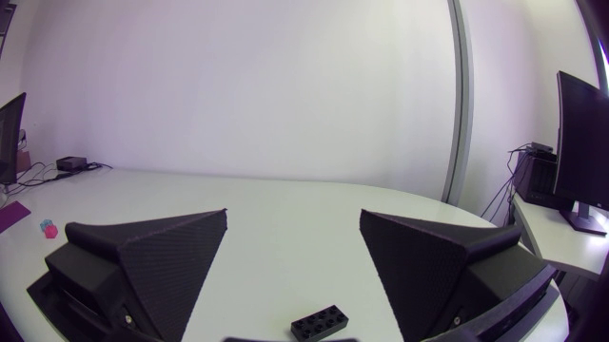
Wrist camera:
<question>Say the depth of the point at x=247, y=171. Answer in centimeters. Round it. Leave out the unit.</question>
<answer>81</answer>
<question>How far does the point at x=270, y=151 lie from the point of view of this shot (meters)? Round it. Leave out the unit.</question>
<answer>0.79</answer>
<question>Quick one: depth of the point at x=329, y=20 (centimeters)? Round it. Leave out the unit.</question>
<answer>68</answer>
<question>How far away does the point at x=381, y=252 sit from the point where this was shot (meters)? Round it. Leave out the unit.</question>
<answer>0.09</answer>
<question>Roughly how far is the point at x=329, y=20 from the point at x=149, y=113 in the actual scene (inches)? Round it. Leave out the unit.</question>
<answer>32</answer>
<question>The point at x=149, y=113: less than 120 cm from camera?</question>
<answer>Yes.</answer>
